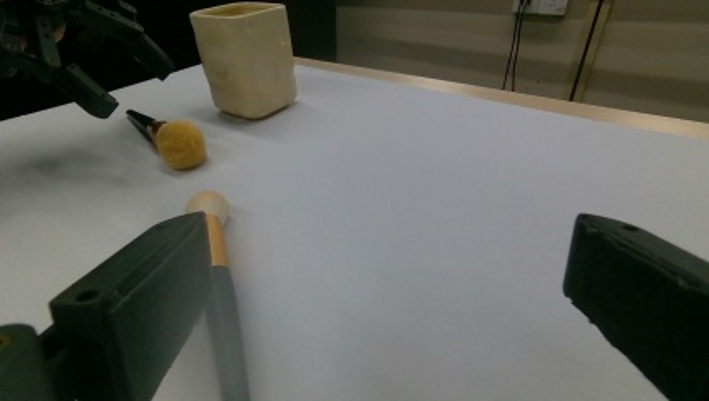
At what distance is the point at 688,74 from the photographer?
113.9 centimetres

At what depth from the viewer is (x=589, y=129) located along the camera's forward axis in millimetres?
350

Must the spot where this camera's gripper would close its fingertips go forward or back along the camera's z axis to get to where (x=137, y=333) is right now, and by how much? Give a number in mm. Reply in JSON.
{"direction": "back", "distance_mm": 52}

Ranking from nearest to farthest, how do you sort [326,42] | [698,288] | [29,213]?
[698,288] < [29,213] < [326,42]

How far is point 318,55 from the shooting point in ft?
4.82

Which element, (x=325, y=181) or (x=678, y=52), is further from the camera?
(x=678, y=52)

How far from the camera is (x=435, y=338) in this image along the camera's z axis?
17.8cm

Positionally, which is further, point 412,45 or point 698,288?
point 412,45

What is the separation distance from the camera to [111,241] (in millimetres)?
251

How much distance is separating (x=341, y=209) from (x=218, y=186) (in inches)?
4.36

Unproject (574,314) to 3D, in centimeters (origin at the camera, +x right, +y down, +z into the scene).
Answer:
(11.2, 5.9, 18.4)

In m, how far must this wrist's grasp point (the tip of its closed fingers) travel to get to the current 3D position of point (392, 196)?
0.17

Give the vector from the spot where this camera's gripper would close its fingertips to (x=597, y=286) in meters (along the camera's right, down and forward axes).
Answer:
(0.045, 0.013, -0.033)

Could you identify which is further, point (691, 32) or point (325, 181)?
point (691, 32)

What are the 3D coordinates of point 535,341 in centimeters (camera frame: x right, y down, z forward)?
(8.7, 6.8, 17.3)

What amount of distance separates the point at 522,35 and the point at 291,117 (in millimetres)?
1244

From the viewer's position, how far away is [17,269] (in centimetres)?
23.3

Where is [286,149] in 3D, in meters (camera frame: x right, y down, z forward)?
(-0.064, -0.048, 0.349)

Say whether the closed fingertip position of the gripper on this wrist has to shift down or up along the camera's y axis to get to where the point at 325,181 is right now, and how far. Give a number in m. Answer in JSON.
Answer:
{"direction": "up", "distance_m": 0.022}

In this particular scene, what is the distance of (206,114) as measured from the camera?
434 millimetres

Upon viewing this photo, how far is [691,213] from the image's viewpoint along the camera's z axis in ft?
0.80

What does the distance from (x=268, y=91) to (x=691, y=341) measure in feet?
1.30

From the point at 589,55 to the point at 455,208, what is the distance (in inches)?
52.57

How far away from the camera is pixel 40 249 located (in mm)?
248

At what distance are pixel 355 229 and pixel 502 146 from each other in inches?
6.86

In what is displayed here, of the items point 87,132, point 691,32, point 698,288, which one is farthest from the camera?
point 691,32

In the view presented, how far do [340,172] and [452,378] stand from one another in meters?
0.19
